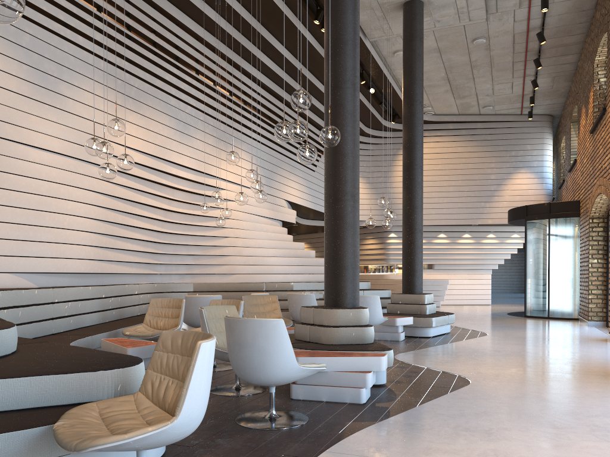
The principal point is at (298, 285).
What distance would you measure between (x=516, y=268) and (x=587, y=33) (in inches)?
900

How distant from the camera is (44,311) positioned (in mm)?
5772

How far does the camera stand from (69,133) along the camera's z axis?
647 cm

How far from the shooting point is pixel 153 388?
268 cm

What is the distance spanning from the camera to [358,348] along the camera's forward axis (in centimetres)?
498

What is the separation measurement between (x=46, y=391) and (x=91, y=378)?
0.22m

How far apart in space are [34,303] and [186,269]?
176 inches

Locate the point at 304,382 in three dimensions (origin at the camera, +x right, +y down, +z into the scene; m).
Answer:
(0.05, 0.82, 4.43)

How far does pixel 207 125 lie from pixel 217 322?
5529mm

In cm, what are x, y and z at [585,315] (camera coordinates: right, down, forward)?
(610, 65, 1118)

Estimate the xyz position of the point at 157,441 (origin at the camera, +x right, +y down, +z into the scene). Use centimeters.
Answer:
(-60, 66, 222)

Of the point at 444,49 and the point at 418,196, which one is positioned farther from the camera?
the point at 444,49

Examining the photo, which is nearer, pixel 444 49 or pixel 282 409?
pixel 282 409

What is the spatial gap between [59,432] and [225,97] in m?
9.02

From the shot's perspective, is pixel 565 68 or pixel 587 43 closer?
pixel 587 43

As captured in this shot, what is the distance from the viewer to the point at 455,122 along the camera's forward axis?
55.0ft

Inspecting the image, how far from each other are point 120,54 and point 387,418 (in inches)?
249

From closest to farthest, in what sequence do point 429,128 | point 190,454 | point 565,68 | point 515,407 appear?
1. point 190,454
2. point 515,407
3. point 565,68
4. point 429,128

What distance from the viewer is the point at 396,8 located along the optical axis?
384 inches

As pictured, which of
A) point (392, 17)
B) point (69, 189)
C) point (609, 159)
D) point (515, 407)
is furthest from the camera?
point (392, 17)

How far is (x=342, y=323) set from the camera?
5.25 m

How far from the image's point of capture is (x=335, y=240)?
544 centimetres

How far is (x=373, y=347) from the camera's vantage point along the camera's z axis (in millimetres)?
5075
